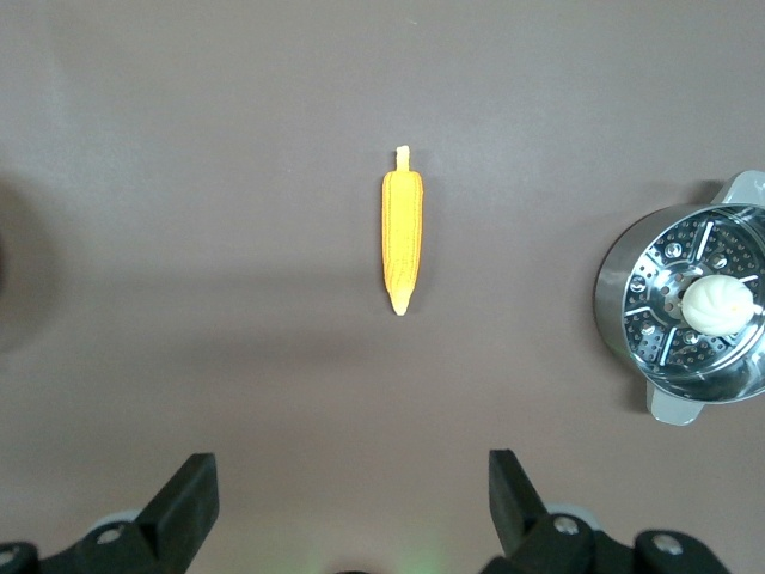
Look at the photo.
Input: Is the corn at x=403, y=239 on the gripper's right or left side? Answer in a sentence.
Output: Relative to my fingers, the corn at x=403, y=239 is on my right.
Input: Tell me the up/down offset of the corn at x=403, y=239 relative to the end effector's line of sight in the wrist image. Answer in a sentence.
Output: On the wrist cam picture, the corn at x=403, y=239 is away from where the fingers aim, vertically, by 7.2 cm up.
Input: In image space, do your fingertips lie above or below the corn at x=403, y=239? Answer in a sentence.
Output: In the frame, the fingertips are below the corn at x=403, y=239.
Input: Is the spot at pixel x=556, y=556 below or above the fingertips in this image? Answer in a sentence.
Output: In the image, the spot at pixel x=556, y=556 is below the fingertips.
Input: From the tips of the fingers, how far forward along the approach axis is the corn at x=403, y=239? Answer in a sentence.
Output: To be level with the corn at x=403, y=239, the gripper must still advance 41.1 cm.
